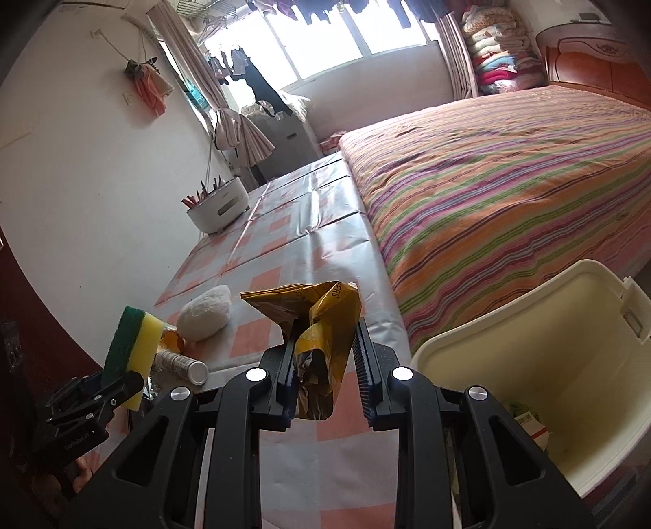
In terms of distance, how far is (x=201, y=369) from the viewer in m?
0.250

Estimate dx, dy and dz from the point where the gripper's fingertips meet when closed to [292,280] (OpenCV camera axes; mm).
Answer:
(-50, -16, 216)

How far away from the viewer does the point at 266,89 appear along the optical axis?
1.529 m

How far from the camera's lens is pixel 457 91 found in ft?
6.422

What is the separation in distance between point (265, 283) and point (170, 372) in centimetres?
19.8

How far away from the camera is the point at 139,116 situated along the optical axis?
811 mm

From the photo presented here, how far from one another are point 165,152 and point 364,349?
138.8 centimetres

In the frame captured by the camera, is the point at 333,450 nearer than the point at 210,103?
Yes

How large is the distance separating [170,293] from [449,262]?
61.2cm

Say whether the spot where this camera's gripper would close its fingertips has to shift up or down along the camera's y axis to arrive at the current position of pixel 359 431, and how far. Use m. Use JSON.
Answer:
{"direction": "down", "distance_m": 0.081}

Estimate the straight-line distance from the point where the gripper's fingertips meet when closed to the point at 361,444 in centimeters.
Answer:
9.0

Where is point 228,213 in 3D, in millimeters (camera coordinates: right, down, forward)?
(-323, -170, 757)

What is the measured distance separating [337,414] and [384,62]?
294.2cm

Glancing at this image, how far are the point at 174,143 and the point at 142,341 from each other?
136.9 centimetres

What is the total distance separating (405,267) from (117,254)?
0.896m

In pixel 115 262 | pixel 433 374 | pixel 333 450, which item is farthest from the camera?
pixel 115 262

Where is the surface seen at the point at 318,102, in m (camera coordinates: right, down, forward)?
(-0.098, -1.710, 2.217)

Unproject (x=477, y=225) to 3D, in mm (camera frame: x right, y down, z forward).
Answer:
(180, -49, 260)

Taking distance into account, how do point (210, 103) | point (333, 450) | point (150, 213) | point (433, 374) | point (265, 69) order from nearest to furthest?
point (333, 450) < point (433, 374) < point (150, 213) < point (210, 103) < point (265, 69)

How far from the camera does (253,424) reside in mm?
63

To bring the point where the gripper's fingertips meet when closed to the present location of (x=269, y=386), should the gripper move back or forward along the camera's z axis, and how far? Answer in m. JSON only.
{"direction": "back", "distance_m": 0.055}

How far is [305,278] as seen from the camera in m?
0.336

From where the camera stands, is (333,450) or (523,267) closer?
(333,450)

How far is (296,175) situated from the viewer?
0.913 metres

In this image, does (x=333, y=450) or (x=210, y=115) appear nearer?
(x=333, y=450)

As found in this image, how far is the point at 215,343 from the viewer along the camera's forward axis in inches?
12.01

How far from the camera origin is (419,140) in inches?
24.36
